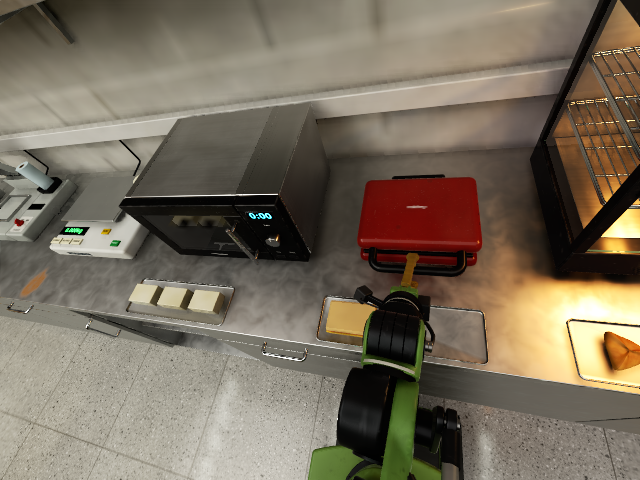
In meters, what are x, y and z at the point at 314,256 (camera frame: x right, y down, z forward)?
(-0.017, 0.051, 0.904)

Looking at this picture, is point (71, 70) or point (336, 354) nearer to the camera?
point (336, 354)

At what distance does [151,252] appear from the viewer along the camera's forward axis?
109.8 centimetres

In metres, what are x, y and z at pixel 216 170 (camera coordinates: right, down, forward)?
(-0.279, -0.188, 0.784)

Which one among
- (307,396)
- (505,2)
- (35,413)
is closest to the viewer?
(505,2)

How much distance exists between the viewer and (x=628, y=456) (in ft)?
3.69

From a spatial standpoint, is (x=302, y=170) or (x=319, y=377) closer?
(x=302, y=170)

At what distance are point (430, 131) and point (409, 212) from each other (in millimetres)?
361

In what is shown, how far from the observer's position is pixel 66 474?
1617 mm

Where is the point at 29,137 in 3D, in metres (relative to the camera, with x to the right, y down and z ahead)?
(-1.325, -0.468, 1.325)

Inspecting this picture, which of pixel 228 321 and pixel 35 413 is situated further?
pixel 35 413

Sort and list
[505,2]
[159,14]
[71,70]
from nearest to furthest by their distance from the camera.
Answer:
[505,2]
[159,14]
[71,70]

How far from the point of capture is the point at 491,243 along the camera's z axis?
2.573ft

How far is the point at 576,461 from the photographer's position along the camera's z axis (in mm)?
1152

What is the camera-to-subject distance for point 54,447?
1.72 meters

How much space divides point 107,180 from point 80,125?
243mm

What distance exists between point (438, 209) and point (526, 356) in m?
0.38

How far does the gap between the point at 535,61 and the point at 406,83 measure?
0.31 m

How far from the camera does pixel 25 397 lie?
195.6cm

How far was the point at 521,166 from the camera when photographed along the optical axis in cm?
89.2

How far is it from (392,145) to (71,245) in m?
1.28

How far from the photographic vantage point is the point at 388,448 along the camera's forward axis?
319 millimetres

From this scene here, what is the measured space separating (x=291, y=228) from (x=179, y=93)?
0.69 metres
